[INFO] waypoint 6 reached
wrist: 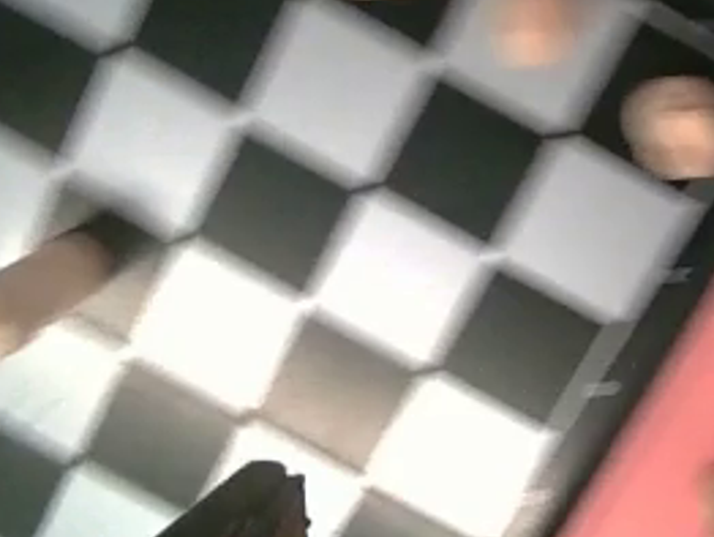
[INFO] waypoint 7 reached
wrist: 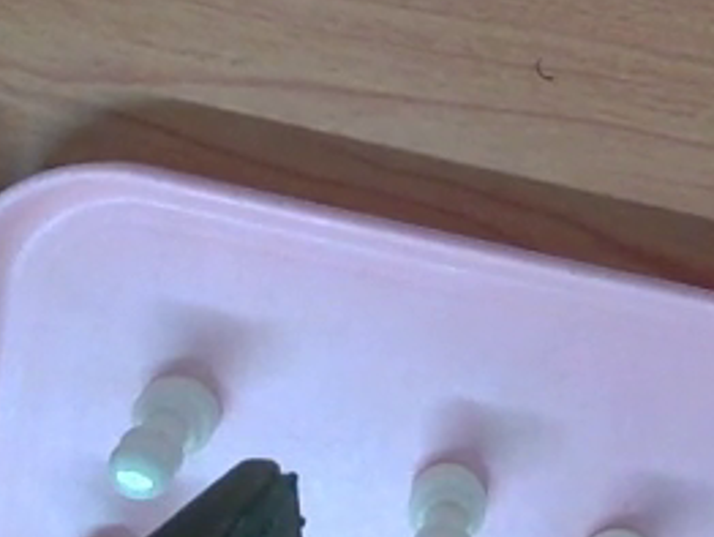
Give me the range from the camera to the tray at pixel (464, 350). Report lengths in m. 0.215 meters.
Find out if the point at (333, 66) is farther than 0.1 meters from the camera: Yes.
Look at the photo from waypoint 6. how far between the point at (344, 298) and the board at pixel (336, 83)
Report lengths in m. 0.049 meters.
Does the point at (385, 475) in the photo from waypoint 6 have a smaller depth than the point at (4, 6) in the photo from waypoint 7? No.
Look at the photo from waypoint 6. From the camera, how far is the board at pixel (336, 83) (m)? 0.232 meters.
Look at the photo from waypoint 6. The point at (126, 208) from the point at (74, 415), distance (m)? 0.054 meters.
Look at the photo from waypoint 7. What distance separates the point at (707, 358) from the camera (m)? 0.208 meters.
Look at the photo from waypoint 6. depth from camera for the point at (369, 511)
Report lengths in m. 0.262 meters.
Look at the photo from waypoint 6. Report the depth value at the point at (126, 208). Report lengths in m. 0.252 meters.
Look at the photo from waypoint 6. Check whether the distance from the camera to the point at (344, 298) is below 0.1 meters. No.
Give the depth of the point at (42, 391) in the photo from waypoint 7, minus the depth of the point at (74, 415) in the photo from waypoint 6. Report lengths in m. -0.041 meters.
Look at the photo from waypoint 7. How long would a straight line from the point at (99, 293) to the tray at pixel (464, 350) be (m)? 0.073 meters.
